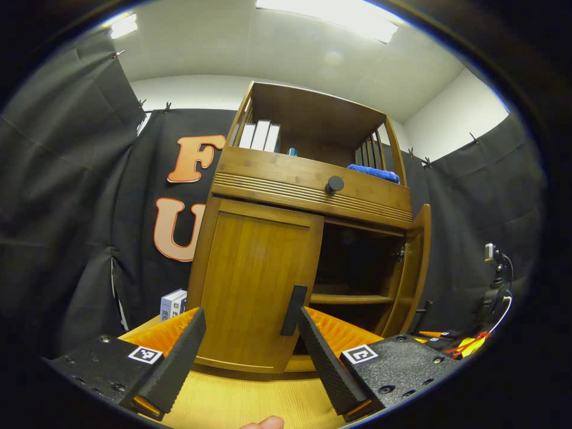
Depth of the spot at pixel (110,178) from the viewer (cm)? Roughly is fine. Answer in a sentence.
From the lens, the spot at pixel (110,178) is about 61 centimeters away.

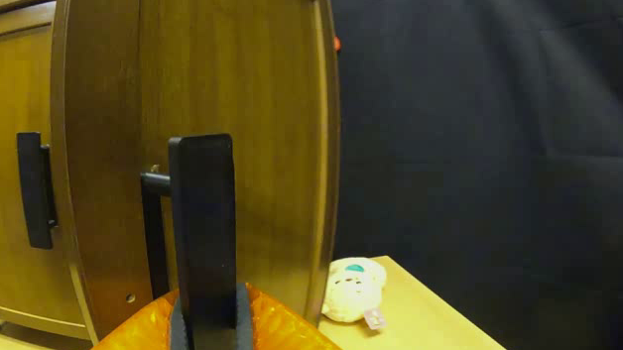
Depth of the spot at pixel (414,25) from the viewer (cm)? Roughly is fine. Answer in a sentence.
From the lens, the spot at pixel (414,25) is about 79 centimeters away.

